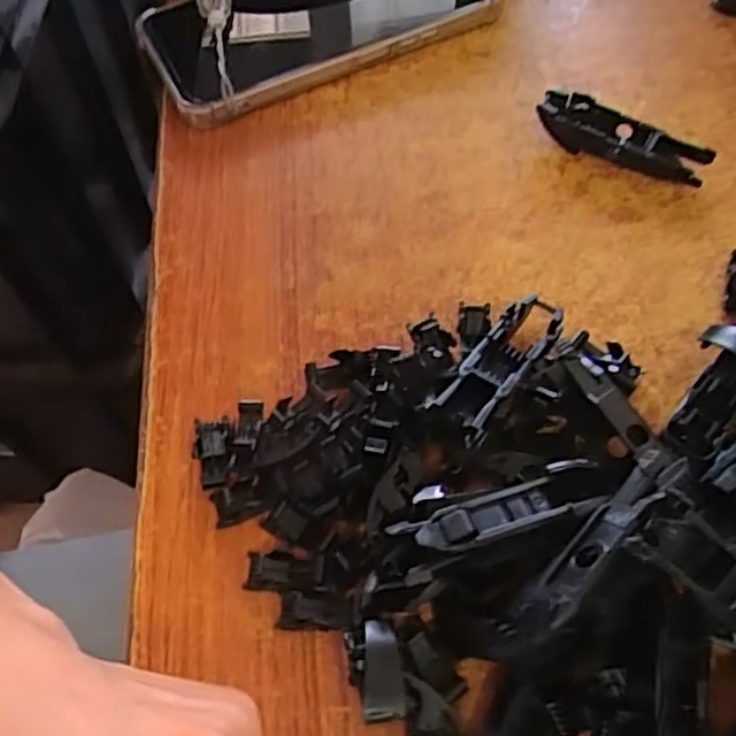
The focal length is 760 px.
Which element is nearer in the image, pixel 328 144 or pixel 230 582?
pixel 230 582

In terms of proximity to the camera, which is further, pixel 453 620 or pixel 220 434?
pixel 220 434

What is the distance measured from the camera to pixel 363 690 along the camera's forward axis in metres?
0.220

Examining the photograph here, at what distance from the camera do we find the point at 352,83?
0.355 metres

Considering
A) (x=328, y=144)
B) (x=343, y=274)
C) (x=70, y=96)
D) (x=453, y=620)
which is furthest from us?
(x=70, y=96)

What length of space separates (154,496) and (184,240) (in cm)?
10.9

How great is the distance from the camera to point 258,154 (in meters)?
0.337

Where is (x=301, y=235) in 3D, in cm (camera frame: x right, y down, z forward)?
(-2.7, -5.4, 30.9)

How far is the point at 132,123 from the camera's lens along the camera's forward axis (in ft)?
2.198

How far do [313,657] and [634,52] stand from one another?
0.987 feet

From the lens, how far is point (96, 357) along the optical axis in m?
0.619

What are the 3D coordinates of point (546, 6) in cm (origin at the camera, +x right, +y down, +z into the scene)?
(8.9, -18.1, 38.0)

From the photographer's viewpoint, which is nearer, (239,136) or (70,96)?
(239,136)

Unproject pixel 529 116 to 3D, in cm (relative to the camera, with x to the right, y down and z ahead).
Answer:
(7.2, -11.2, 33.9)

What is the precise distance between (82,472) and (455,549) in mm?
599

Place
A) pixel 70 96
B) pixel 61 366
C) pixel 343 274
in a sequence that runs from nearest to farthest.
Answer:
pixel 343 274, pixel 70 96, pixel 61 366

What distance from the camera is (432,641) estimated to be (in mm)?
223

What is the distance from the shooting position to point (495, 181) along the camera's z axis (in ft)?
1.054

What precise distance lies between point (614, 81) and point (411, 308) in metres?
0.155

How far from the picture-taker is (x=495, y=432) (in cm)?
25.8

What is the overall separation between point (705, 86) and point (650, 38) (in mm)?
39

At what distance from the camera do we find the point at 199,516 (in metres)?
0.252

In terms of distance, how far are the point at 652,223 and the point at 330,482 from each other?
0.170 metres
